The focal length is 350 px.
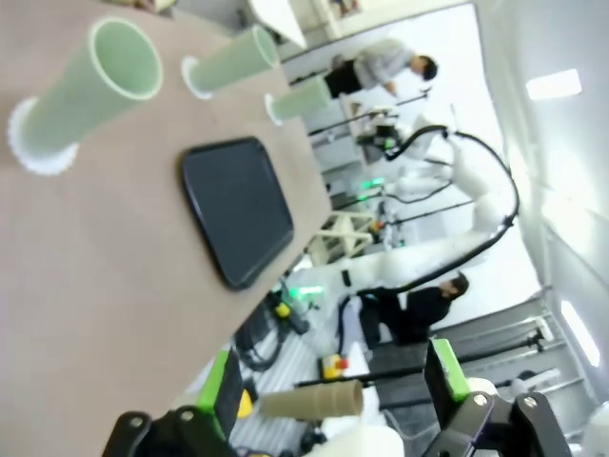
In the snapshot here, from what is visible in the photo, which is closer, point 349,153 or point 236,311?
point 236,311

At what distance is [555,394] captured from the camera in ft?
9.45

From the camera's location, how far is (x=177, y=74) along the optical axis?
56.5 cm

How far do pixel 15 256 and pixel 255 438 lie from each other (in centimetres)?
69.9

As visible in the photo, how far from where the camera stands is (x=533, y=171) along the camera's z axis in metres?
3.79

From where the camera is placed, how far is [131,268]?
397mm

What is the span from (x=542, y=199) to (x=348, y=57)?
10.154 ft

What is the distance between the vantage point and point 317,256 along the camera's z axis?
2.39 metres

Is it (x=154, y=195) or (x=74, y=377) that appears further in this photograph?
(x=154, y=195)

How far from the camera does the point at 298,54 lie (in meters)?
2.71

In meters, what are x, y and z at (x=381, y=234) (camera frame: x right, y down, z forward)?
(0.584, 0.000, 2.654)

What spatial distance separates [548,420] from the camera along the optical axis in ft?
0.24

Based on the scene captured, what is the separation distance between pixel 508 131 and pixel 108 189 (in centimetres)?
482.4

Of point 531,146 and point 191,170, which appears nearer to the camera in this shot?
point 191,170

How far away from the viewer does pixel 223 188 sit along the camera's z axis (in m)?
0.63

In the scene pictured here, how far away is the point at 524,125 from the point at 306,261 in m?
3.93

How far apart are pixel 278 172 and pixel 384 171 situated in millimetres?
2238

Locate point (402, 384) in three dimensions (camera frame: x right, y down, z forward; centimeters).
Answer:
(118.9, 182.7, 387.1)

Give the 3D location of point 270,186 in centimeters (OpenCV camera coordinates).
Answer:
(-8.4, -11.6, 82.3)

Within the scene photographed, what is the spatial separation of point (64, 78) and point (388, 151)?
3.303 feet

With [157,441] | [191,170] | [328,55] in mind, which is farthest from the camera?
[328,55]

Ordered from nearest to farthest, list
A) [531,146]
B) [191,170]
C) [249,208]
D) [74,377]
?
[74,377], [191,170], [249,208], [531,146]

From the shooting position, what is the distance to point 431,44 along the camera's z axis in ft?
9.12
